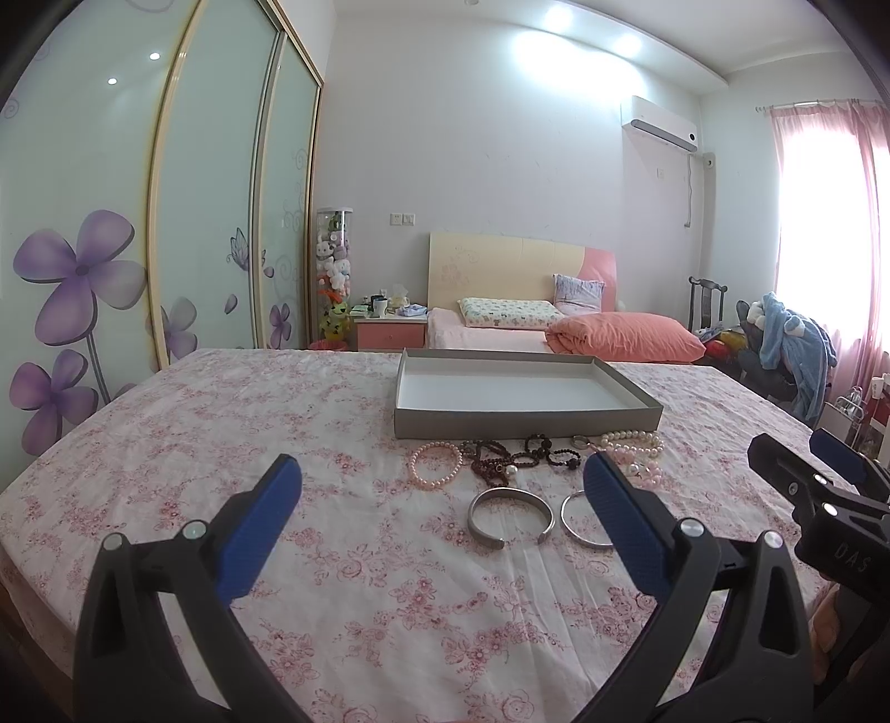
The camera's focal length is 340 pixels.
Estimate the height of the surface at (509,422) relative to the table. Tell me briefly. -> Its height is 0.9 inches.
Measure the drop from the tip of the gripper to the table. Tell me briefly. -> The tips are 4.5 inches up.
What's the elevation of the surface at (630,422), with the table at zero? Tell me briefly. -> Its height is 0.7 inches.
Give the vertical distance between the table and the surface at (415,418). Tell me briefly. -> It's 1.0 inches up.
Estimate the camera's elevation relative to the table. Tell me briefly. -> The camera is at 7.4 inches.
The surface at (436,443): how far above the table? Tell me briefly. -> It's 0.0 inches up.
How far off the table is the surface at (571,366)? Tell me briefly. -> Its height is 0.7 inches.
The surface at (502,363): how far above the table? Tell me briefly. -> It's 0.7 inches up.
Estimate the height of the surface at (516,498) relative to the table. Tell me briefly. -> It's 0.0 inches up.
